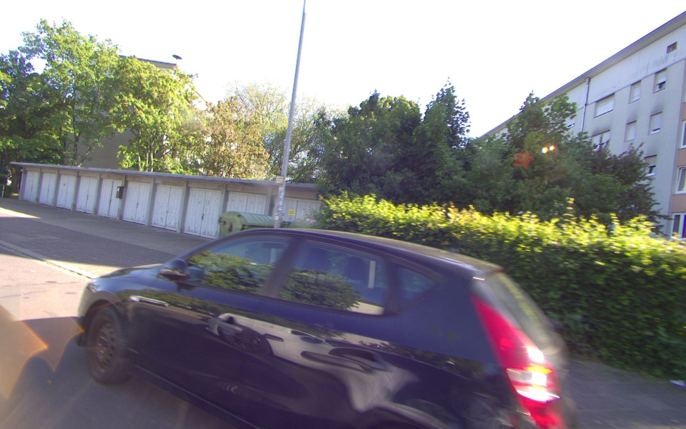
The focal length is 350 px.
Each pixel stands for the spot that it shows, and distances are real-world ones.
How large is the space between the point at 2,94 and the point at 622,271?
43.4 metres

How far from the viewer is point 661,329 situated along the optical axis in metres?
4.86

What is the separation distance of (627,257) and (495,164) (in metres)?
5.78

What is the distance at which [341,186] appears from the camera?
12.9 meters

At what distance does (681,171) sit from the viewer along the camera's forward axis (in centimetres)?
2077

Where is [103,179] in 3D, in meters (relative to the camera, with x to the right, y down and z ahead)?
(-15.03, -2.68, 22.01)

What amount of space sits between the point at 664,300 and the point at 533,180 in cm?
754

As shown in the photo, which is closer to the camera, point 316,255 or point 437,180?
point 316,255

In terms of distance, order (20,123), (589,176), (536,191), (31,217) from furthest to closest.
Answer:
(20,123), (31,217), (536,191), (589,176)

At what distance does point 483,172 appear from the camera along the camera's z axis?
35.8 ft

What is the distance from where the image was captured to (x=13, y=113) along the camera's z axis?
2837 centimetres

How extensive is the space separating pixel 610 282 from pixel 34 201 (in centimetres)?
3504

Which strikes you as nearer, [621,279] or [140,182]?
[621,279]

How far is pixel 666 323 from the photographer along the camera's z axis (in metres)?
4.86

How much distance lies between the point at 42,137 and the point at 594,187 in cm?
3972

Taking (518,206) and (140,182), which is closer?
(518,206)

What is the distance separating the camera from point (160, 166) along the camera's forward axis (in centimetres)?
3231

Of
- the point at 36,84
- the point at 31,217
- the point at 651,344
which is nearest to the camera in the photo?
the point at 651,344

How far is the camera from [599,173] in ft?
36.0

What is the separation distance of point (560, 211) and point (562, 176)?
173 cm

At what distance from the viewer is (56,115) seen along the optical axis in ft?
98.8

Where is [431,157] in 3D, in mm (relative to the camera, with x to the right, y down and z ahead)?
(2999, -2201, 12200)

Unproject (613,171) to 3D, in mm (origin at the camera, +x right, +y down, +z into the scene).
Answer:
(8070, -1535, 10586)
